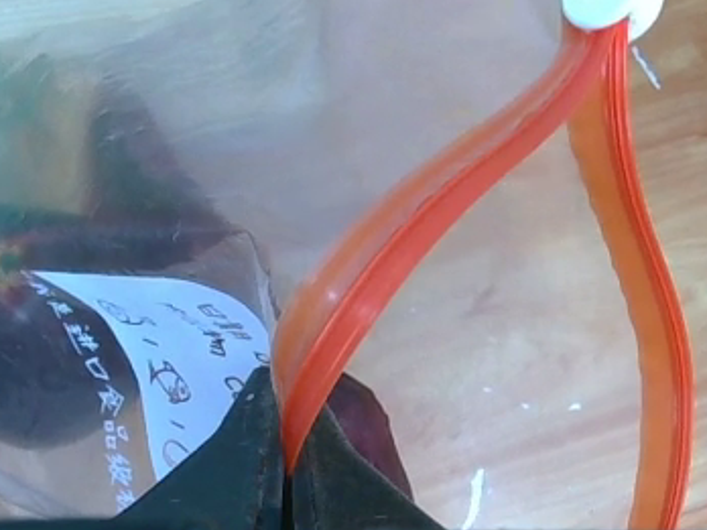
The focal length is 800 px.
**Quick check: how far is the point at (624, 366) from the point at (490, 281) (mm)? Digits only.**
83

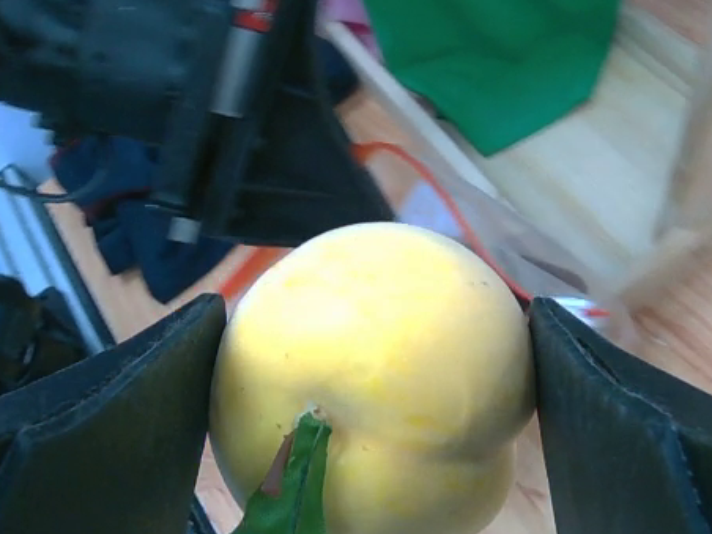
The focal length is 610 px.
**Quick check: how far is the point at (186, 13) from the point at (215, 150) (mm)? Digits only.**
46

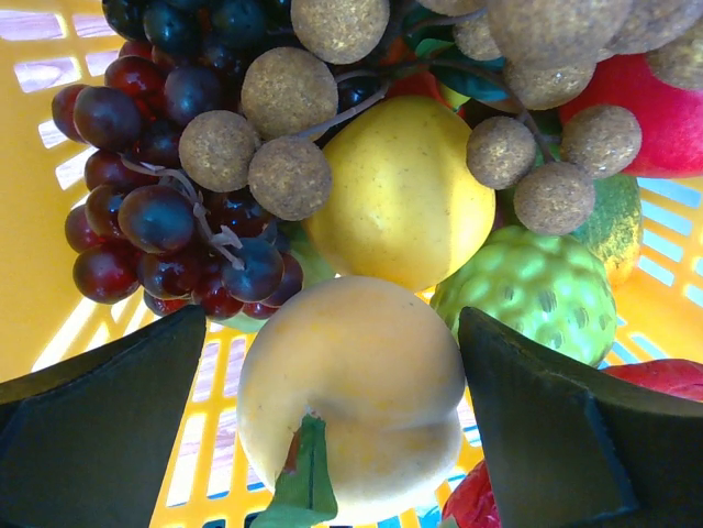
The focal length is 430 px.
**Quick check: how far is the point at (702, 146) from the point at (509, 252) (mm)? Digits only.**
69

